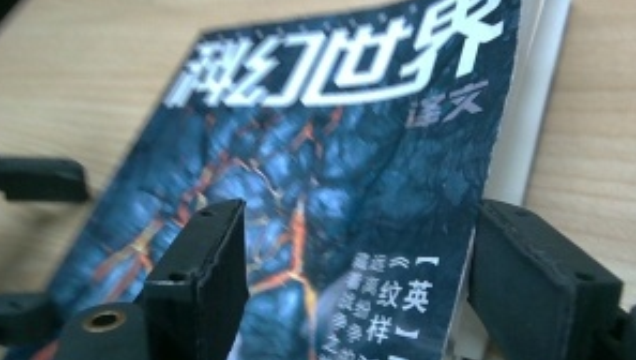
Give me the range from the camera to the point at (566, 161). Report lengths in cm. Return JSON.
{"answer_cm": 13.1}
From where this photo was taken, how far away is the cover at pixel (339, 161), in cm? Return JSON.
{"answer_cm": 15.8}
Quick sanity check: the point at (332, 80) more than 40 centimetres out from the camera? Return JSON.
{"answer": false}
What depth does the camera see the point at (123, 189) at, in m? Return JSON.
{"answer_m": 0.211}
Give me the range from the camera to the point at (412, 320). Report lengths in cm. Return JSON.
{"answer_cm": 11.1}
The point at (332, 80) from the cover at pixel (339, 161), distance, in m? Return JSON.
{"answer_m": 0.041}
